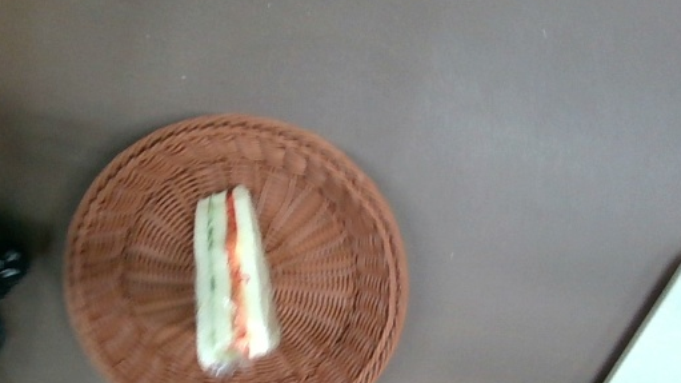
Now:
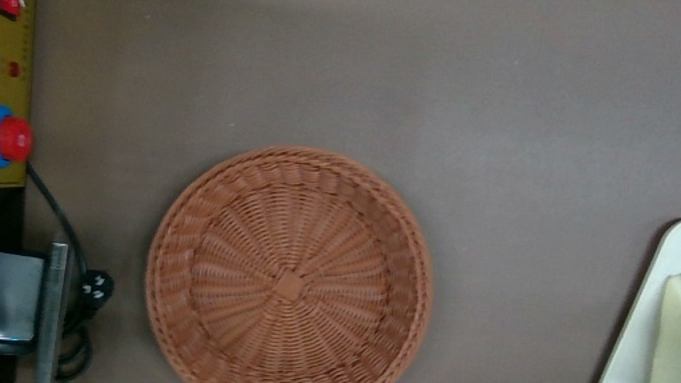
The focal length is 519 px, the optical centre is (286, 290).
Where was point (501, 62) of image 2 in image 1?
[526, 30]
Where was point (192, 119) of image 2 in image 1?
[134, 65]
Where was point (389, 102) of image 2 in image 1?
[381, 67]
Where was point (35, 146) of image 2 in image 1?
out of view
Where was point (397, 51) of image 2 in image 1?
[398, 2]
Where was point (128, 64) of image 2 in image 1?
out of view
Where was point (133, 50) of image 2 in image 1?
out of view
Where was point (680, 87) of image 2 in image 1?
out of view
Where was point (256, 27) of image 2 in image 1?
out of view
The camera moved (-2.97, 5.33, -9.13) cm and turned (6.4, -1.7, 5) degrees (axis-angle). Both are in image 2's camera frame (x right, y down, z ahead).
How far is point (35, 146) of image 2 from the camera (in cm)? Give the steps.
Match in image 1: out of view, so can't triangulate
Estimated depth ~ 55.8 cm
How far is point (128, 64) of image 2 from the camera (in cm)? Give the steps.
Match in image 1: out of view, so can't triangulate
Estimated depth ~ 53.9 cm
